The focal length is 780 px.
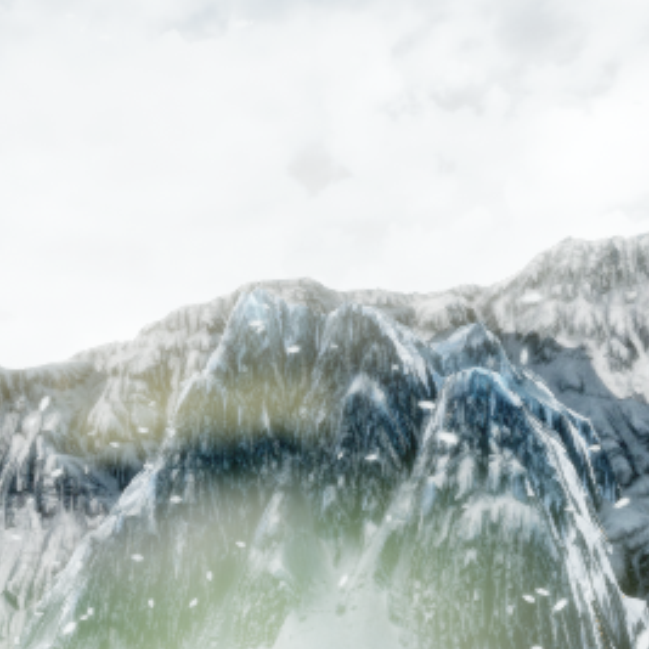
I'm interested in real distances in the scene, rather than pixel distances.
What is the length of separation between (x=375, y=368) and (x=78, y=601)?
486 centimetres

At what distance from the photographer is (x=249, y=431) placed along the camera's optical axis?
948 centimetres

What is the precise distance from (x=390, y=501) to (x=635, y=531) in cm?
244

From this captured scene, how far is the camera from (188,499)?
8477 mm

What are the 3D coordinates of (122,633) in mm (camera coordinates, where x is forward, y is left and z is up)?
(7191, 1991, -3087)

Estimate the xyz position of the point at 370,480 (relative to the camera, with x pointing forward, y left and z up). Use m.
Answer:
(8.94, -0.50, -1.80)

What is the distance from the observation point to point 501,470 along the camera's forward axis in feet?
27.6

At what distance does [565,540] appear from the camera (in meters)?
7.85

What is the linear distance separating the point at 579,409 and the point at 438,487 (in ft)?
11.6

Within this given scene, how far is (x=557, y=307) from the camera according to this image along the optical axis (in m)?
13.0

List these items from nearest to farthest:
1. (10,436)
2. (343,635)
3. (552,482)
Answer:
(343,635) → (552,482) → (10,436)

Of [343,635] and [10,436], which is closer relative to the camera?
[343,635]

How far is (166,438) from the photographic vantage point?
30.9ft

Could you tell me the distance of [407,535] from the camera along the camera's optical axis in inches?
322

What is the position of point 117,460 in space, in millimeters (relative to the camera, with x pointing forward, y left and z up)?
(11635, 3212, -2119)

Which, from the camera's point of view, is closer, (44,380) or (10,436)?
(10,436)

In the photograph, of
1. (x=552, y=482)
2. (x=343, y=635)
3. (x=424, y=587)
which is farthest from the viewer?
(x=552, y=482)

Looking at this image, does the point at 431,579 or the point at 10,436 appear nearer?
the point at 431,579

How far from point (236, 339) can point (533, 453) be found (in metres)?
4.05

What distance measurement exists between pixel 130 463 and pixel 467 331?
532 centimetres

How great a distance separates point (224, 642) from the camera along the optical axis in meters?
7.03

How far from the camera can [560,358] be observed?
1229 cm

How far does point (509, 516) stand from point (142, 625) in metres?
3.74
